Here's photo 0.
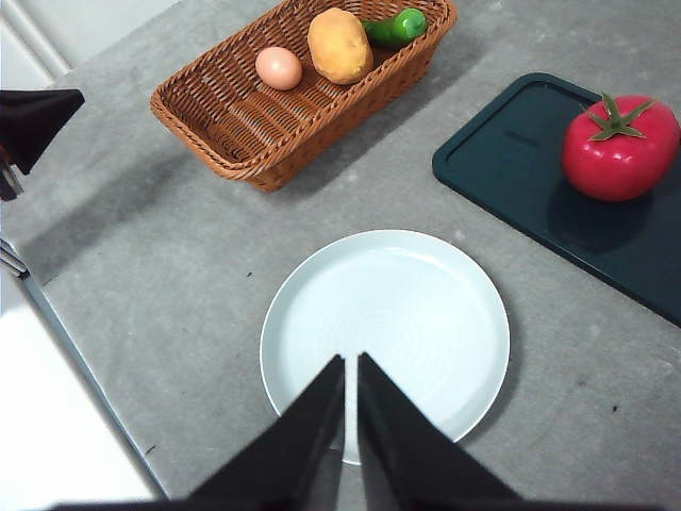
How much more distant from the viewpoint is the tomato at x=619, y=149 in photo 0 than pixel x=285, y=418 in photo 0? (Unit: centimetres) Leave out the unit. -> 25.7
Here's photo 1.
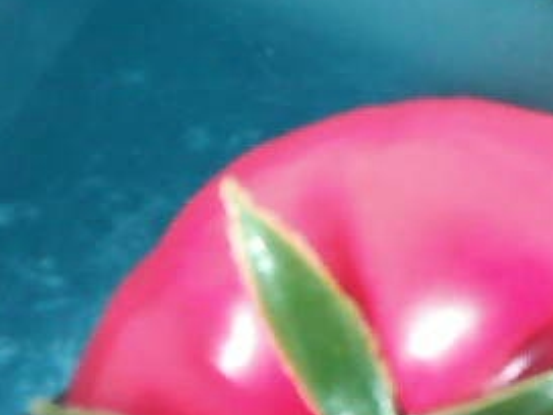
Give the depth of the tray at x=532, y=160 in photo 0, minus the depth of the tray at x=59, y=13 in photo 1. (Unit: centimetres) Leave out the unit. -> 26.7
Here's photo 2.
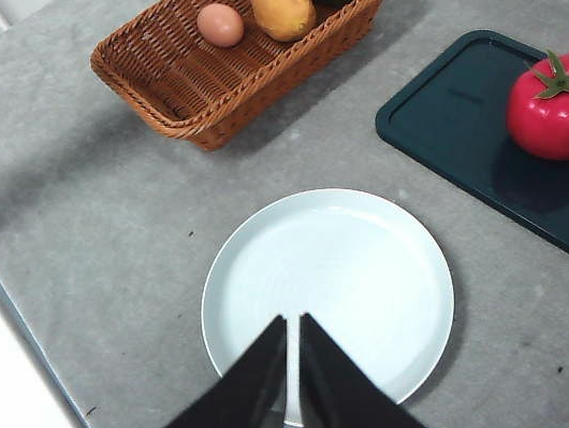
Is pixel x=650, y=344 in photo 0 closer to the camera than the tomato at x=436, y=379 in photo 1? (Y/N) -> N
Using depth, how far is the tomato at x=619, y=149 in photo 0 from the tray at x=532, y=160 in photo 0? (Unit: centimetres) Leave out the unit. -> 9.3
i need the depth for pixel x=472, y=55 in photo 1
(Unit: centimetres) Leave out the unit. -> 14.8
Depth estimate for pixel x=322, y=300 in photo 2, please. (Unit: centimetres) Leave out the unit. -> 37.0
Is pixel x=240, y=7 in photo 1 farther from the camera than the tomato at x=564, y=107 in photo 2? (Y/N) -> N
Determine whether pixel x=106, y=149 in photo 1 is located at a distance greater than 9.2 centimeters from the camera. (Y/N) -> Y
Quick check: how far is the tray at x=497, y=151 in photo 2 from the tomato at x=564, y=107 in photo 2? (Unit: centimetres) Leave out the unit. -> 7.1
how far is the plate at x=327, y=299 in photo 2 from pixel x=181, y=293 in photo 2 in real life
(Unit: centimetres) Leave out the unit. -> 12.4
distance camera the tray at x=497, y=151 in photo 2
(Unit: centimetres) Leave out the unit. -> 40.6
